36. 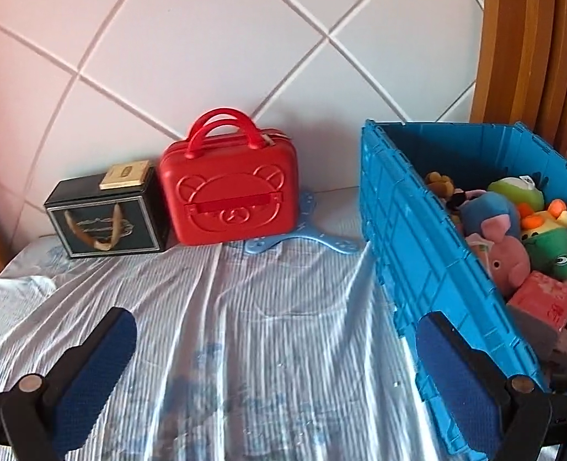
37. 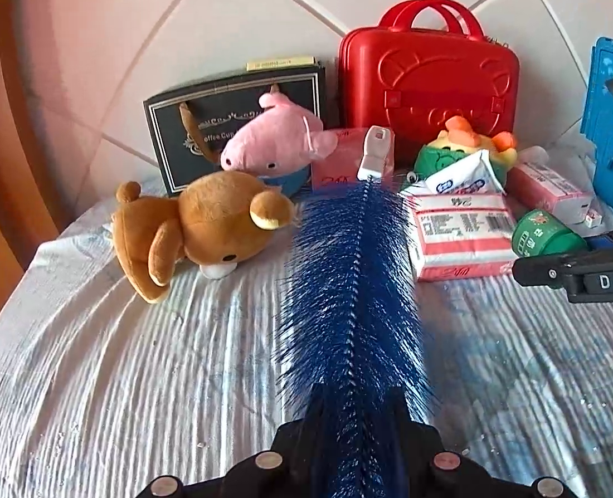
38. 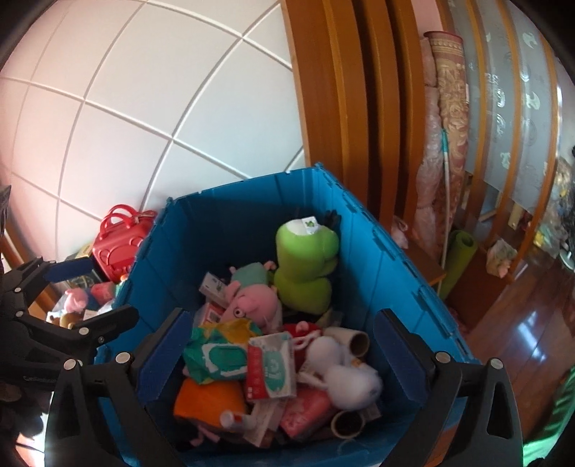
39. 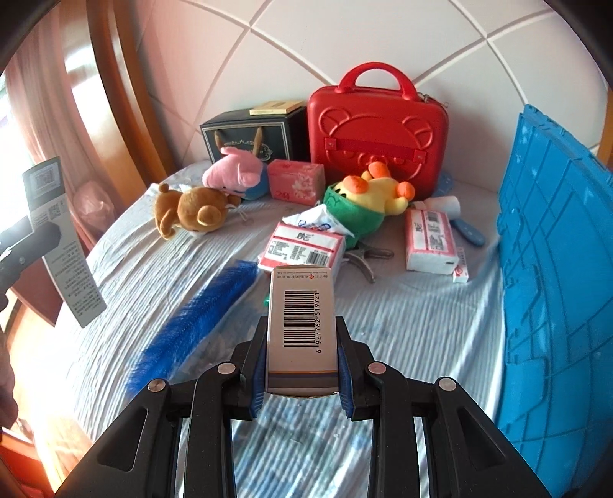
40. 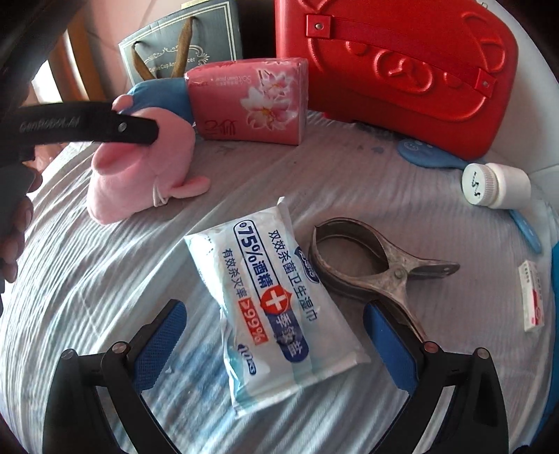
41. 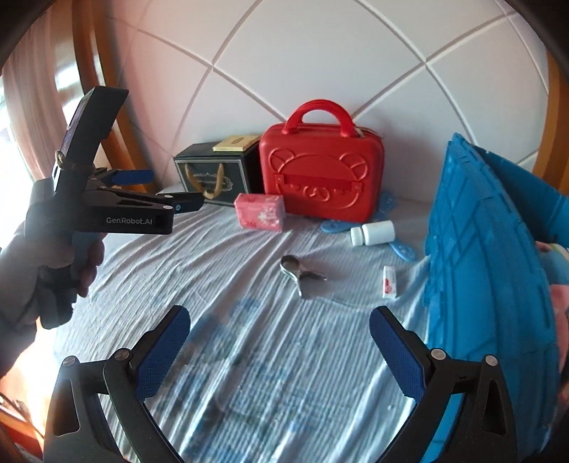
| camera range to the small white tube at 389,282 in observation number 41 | 410 mm |
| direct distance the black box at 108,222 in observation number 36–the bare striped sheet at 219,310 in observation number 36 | 322 mm |
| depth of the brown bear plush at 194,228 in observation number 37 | 303 mm |
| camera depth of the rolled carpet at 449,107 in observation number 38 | 596 mm |
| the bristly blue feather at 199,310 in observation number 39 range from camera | 328 mm |
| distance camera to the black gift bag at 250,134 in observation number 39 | 492 mm |
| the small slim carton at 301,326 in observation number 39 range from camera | 91 mm |
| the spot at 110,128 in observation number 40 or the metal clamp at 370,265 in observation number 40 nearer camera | the spot at 110,128 in observation number 40 |
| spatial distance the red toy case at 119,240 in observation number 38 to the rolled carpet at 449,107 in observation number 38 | 1359 mm |
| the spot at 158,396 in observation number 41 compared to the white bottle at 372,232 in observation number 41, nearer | the spot at 158,396 in observation number 41 |
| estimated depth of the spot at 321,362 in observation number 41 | 338 mm |
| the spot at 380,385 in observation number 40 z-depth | 94 mm |
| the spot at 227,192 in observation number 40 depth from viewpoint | 179 mm |
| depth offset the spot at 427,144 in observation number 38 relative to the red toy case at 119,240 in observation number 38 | 110 mm |
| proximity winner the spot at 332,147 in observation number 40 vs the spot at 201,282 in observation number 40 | the spot at 201,282 in observation number 40 |
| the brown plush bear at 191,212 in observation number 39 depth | 403 mm |
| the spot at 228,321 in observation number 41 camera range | 411 mm |
